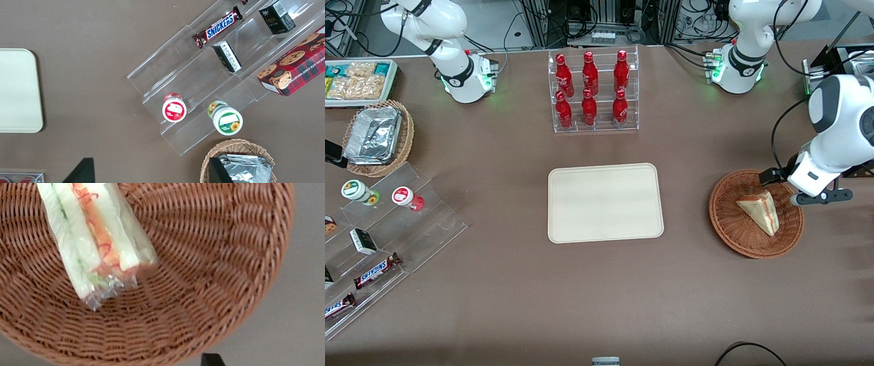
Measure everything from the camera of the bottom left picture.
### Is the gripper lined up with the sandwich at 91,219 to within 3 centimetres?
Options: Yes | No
No

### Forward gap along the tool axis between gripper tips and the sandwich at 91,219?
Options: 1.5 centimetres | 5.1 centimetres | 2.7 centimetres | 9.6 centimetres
9.6 centimetres

